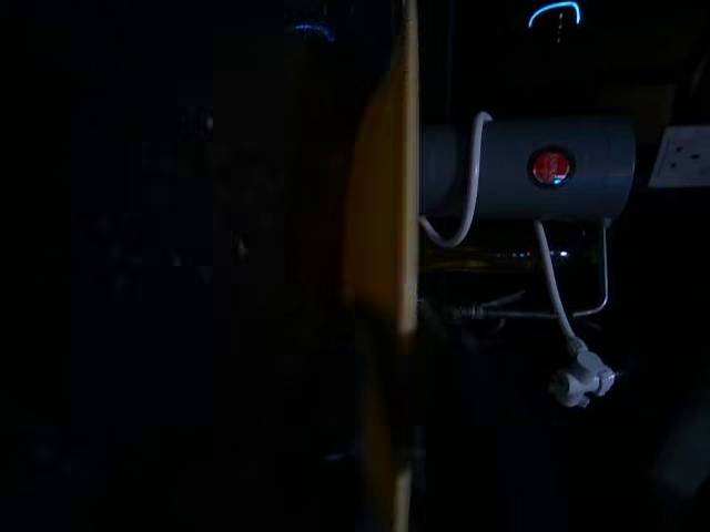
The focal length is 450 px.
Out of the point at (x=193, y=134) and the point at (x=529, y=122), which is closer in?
The point at (x=193, y=134) is in front.
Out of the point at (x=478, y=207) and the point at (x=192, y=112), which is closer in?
The point at (x=192, y=112) is in front.
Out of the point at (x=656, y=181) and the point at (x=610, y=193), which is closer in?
The point at (x=610, y=193) is in front.
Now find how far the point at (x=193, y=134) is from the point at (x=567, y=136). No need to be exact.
Somewhere around 458 mm.
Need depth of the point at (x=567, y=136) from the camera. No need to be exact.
I'd say 459 mm.
